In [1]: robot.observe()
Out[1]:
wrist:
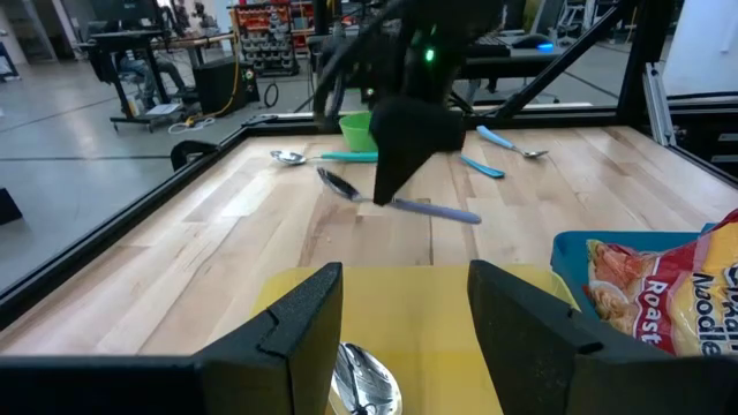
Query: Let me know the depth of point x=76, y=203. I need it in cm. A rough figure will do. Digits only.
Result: 267
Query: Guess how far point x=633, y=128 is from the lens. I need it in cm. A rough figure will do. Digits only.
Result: 66
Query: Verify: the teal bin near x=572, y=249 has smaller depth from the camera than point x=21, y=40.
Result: yes
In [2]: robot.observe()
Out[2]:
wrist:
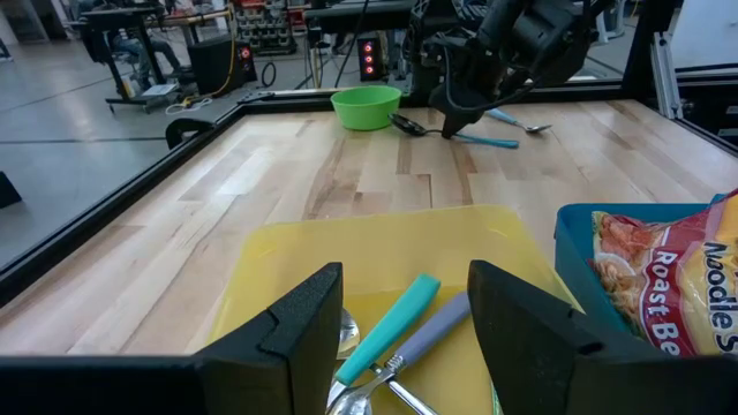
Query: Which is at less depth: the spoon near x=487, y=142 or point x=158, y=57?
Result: spoon near x=487, y=142
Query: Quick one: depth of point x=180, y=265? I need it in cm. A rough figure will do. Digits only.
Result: 35
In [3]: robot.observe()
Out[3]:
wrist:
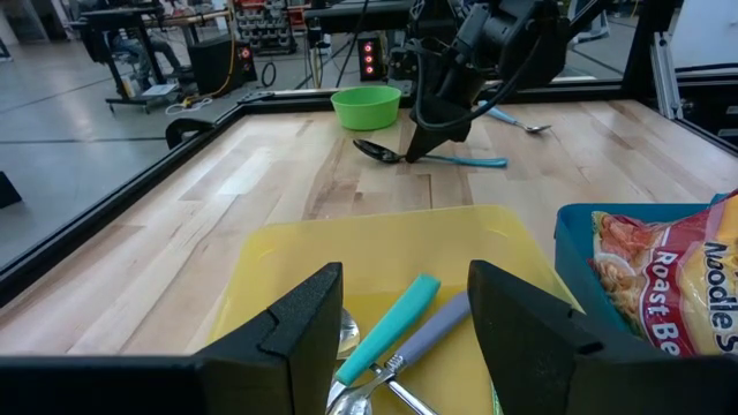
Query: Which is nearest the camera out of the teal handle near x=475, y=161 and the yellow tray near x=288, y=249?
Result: yellow tray
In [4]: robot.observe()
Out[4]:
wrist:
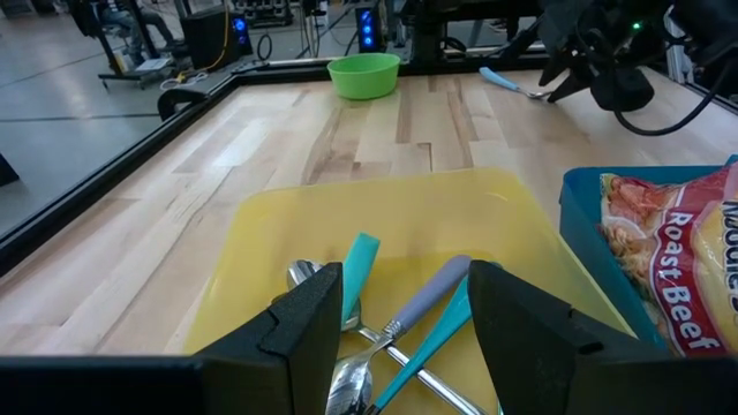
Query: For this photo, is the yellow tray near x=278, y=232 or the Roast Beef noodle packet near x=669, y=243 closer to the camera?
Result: Roast Beef noodle packet
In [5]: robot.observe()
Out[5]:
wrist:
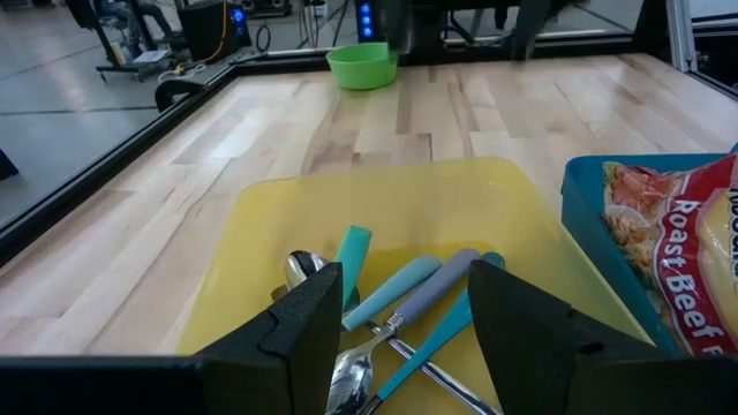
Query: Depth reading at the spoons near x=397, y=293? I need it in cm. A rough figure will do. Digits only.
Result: 23
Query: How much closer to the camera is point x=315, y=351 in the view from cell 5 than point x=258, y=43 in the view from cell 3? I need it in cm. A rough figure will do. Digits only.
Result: 482
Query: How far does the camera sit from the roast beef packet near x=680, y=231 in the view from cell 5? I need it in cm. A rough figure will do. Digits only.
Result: 17
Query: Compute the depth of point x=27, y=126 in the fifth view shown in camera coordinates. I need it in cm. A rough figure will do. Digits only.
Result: 320
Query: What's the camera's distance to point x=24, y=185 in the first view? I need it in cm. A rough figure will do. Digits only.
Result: 302
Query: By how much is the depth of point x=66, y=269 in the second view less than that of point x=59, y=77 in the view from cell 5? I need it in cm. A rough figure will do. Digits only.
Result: 398
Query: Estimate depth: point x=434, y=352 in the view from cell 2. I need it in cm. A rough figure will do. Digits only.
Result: 25
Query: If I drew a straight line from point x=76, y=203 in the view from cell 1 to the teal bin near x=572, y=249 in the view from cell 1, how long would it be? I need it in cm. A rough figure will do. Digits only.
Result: 331
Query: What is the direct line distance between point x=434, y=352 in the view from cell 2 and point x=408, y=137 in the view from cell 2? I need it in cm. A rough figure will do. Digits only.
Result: 39
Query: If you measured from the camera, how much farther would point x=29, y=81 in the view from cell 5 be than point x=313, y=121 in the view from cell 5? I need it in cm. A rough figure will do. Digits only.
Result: 383
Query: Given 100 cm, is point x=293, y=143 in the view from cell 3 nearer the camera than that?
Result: yes
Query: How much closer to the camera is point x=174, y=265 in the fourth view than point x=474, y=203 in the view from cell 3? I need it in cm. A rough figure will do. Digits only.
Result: 9
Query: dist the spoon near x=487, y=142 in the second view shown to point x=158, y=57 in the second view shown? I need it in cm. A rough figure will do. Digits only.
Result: 508
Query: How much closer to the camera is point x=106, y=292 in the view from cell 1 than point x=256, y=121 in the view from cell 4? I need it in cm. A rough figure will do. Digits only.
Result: 22
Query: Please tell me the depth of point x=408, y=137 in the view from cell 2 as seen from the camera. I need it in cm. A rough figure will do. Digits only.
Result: 58
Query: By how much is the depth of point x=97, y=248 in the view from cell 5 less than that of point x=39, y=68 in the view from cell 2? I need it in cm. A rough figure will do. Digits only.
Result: 490
